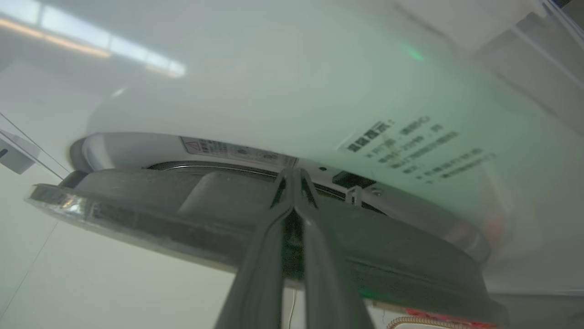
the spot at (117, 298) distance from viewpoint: 16.7 inches.
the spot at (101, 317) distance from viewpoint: 16.3 inches.
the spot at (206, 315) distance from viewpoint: 18.0 inches.
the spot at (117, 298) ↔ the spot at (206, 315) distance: 6.8 inches.
